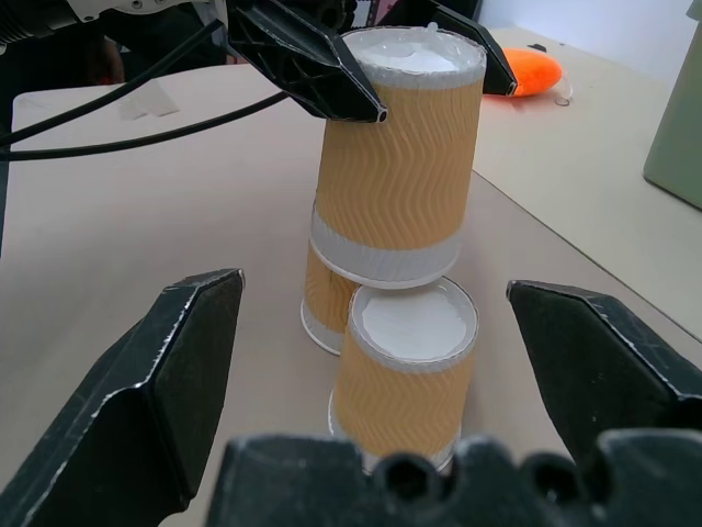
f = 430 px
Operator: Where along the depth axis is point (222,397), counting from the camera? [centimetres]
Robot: roughly 8.5 centimetres
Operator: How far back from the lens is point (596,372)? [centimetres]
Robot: roughly 7.1 centimetres
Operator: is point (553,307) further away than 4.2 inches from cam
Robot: no
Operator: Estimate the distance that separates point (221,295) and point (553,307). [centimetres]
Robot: roughly 6.5 centimetres
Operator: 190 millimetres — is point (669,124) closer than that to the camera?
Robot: no
